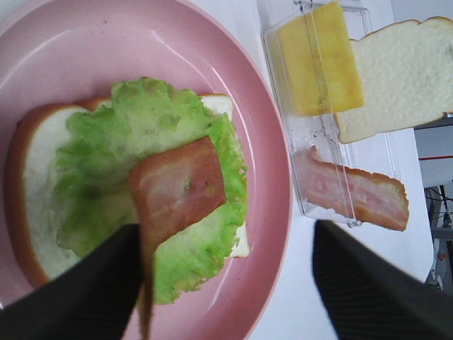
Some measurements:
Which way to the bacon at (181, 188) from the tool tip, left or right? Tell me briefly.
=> Looks like left.
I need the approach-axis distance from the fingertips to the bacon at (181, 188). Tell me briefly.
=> 6.0 cm forward.
